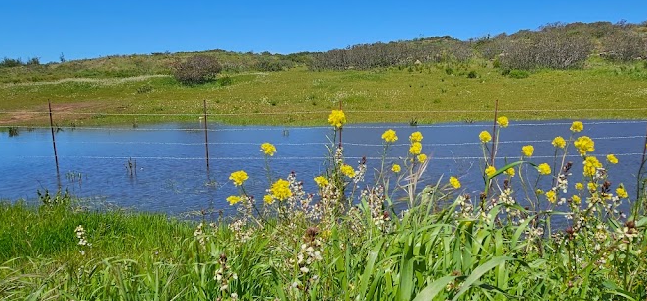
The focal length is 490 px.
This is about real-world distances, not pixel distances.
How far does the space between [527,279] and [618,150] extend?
9907mm

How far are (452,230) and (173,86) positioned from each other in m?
33.7

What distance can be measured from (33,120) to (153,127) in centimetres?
674

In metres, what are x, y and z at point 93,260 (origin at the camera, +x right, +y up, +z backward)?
(-1.78, -0.87, -4.06)

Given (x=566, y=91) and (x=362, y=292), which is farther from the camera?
(x=566, y=91)

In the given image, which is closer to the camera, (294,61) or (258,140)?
(258,140)

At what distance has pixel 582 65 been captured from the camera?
1623 inches

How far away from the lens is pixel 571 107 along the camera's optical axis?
1862 cm

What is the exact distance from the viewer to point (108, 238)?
5356 millimetres

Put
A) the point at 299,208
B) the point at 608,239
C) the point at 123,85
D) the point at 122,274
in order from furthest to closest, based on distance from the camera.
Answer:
the point at 123,85 → the point at 299,208 → the point at 122,274 → the point at 608,239

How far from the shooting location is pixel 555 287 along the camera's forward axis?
2.10m

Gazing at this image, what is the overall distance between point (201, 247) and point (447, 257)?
2063mm

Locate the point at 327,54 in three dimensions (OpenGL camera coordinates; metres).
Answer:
(0.65, 10.96, -56.05)

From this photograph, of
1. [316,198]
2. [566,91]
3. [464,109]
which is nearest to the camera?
[316,198]

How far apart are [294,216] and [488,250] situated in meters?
1.84

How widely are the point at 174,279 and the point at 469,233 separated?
67.5 inches

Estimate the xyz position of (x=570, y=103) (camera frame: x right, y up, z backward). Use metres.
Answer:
(10.44, 2.00, -19.66)

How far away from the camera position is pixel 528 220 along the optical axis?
223 centimetres

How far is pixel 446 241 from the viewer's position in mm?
2273

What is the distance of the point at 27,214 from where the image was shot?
638 centimetres

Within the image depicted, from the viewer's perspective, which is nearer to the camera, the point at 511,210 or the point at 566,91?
the point at 511,210

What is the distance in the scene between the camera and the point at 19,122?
21.9 meters

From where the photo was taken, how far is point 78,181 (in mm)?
10132
